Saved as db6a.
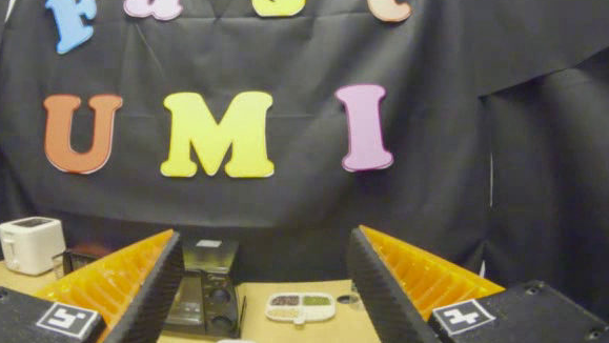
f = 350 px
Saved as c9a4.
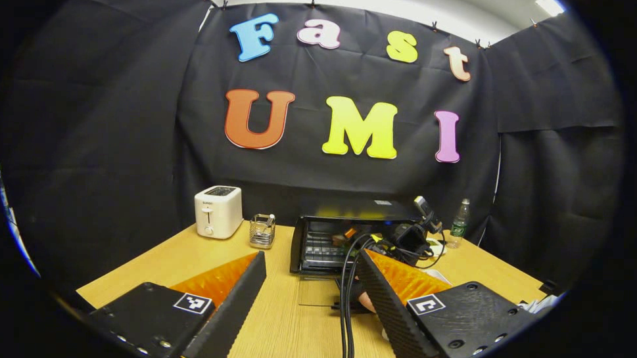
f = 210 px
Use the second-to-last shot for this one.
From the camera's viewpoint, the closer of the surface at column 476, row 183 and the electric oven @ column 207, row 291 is the electric oven @ column 207, row 291.
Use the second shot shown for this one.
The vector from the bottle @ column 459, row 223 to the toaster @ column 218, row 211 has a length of 33.0 inches.
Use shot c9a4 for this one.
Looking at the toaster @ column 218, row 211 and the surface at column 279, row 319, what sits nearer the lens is the surface at column 279, row 319.
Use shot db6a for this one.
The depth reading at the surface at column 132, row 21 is 38.4 inches.
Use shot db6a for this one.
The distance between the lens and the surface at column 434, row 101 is 40.8 inches.
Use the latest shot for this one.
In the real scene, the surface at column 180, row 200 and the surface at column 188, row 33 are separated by 37.6 inches, point to point.
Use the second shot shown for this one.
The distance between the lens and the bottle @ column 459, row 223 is 25.2 inches.
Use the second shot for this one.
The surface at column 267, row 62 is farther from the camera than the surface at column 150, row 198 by 6.8 inches.
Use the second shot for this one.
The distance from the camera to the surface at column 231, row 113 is 33.7 inches.
